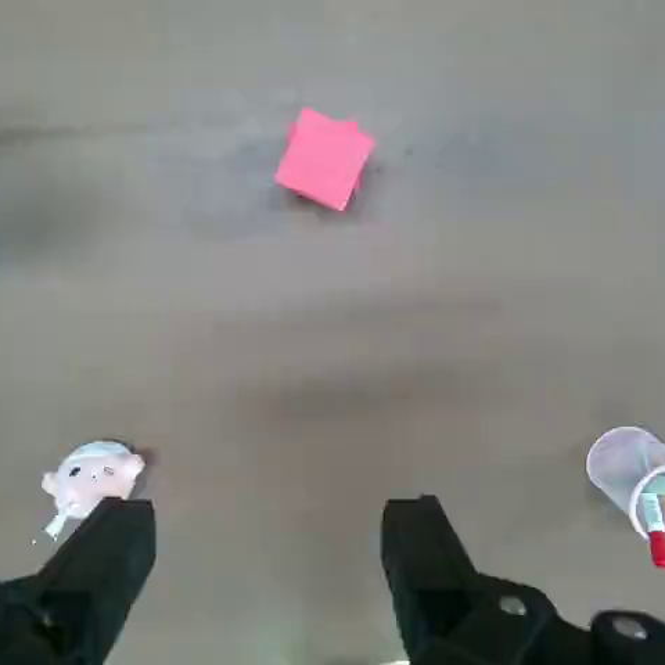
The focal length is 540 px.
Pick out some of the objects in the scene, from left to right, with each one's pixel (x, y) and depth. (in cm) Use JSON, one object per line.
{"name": "small white doll", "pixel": [94, 471], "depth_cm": 54.5}
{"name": "pink sticky note pad", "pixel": [324, 158], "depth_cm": 41.6}

